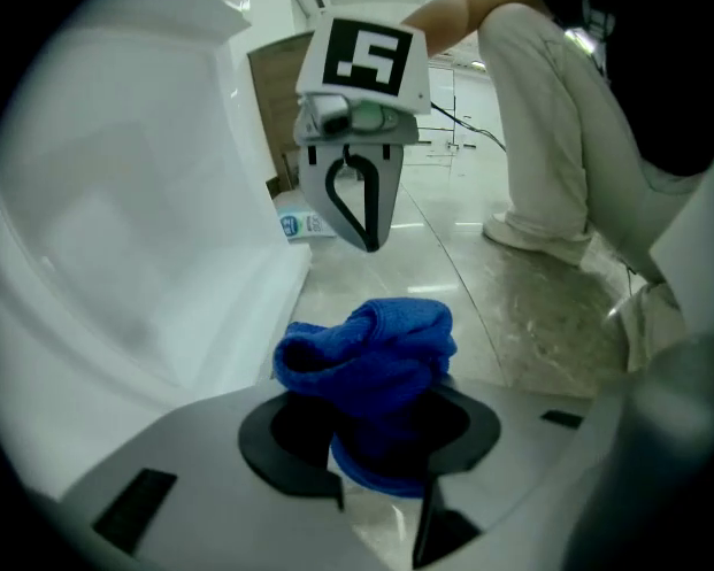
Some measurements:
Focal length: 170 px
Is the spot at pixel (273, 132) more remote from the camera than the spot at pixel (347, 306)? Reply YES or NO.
YES
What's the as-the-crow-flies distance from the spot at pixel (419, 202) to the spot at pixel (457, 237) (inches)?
9 inches
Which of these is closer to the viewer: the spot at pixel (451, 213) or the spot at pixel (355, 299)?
the spot at pixel (355, 299)
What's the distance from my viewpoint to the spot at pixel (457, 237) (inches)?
14 inches
